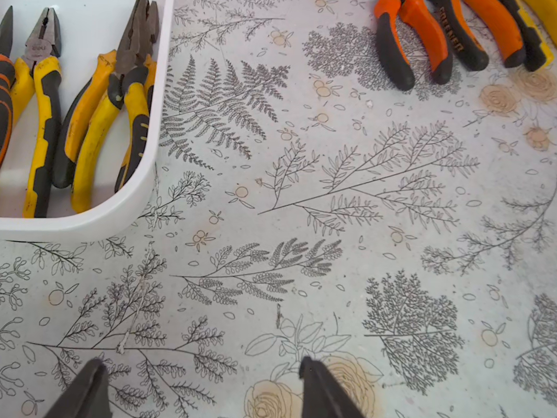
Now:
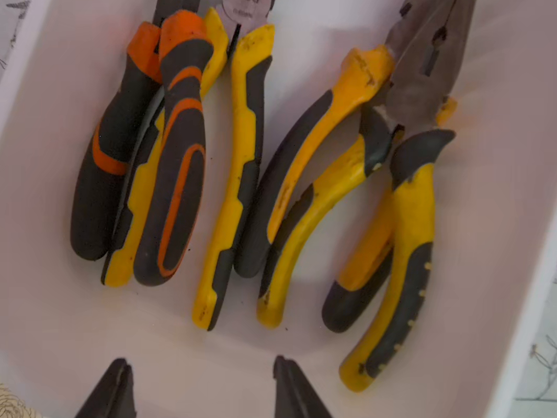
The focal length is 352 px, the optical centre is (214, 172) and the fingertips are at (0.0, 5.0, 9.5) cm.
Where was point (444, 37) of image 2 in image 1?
[132, 32]
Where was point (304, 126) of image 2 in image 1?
[79, 95]
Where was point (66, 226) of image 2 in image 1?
out of view
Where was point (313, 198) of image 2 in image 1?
[88, 126]
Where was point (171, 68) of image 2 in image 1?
out of view
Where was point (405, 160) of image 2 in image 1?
[124, 85]
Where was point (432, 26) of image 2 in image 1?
[128, 31]
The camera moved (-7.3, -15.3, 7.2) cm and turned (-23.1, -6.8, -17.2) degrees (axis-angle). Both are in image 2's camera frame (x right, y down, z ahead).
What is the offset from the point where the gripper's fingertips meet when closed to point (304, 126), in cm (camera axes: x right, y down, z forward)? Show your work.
Same point in image 1: (79, 95)
Lens distortion: small
Without the rotation = (79, 95) rotated by (23.1, 6.8, 17.2) degrees = (158, -110)
Parallax in y = -110 - 126 = -236 px
Pixels from centre = -110 - 172 = -282 px
Depth = (focal length × move down - pixels from centre × move ahead) / parallax = (352 × (-15.3) - (-282) × 7.2) / (-236) = (-5385.6 - (-2030.4)) / (-236) = -3355.2 / (-236) = 14.2 cm
Right of the camera ≈ 3.6 cm
Down from the camera ≈ -1.7 cm
From the fingertips = (right, down, depth) - fingertips = (3.6, -1.7, 14.2) - (0.0, 5.0, 9.5) = (3.6, -6.7, 4.7) cm
Between the fingers? no
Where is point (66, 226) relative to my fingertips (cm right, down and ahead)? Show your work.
Same point in image 1: out of view, so can't triangulate
Estimated depth ≈ 14.7 cm
Right of the camera ≈ -6.2 cm
Down from the camera ≈ 2.1 cm
From the fingertips = (right, down, depth) - fingertips = (-6.2, 2.1, 14.7) - (0.0, 5.0, 9.5) = (-6.2, -2.9, 5.2) cm
Between the fingers? no
